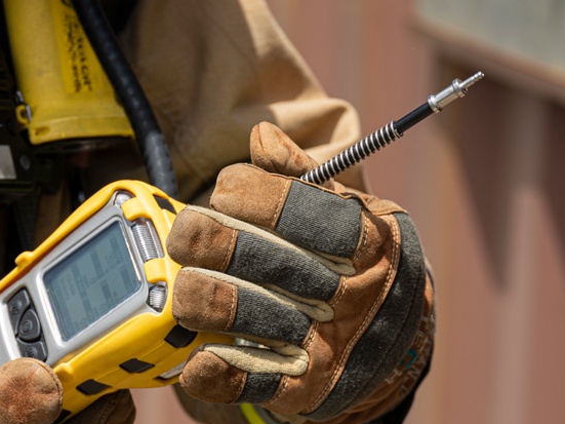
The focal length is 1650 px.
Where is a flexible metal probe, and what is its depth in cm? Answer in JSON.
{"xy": [390, 131], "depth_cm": 97.7}
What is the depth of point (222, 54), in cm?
117.6
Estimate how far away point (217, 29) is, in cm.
117.9
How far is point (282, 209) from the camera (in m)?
0.984
